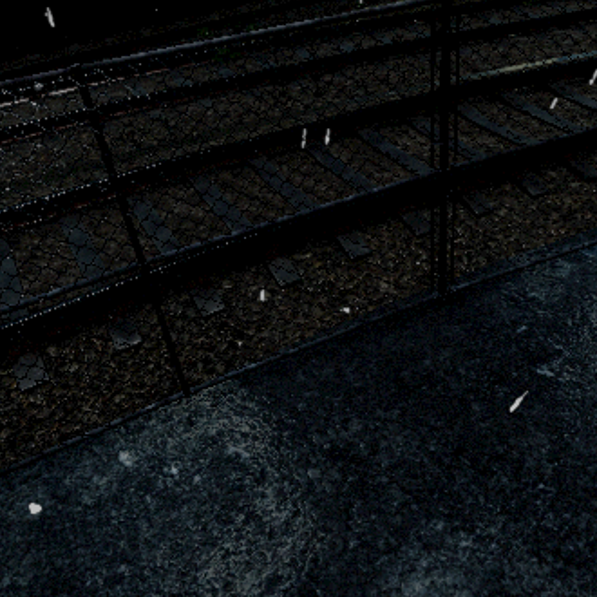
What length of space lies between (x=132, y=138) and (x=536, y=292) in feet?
17.3

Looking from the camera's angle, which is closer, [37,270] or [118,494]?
[118,494]

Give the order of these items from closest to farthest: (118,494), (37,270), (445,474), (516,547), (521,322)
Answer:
1. (516,547)
2. (445,474)
3. (118,494)
4. (521,322)
5. (37,270)

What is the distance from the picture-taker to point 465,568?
8.88 feet

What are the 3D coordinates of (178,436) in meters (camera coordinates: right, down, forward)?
(-0.73, 0.85, 3.64)

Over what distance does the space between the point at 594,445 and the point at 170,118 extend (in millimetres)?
7156

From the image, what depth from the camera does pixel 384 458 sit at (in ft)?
10.7

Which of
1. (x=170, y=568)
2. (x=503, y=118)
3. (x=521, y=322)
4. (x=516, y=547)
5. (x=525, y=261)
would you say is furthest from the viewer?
(x=503, y=118)

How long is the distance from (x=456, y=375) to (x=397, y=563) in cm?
133

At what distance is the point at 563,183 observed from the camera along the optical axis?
17.7ft

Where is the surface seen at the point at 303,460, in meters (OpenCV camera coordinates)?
(0.04, 0.93, 3.35)

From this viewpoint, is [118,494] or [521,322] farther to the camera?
[521,322]

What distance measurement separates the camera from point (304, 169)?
6.36 m

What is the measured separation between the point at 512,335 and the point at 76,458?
293 centimetres

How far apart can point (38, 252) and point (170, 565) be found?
11.8 feet

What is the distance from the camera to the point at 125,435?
3.71m

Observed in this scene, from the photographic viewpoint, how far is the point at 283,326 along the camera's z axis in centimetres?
430

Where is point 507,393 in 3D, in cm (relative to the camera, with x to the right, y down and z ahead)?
(131, 59, 353)

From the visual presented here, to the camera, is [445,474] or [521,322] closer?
[445,474]

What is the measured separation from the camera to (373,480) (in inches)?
125

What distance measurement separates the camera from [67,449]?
368 centimetres

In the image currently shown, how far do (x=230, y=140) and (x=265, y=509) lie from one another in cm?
545

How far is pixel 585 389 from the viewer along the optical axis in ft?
11.4
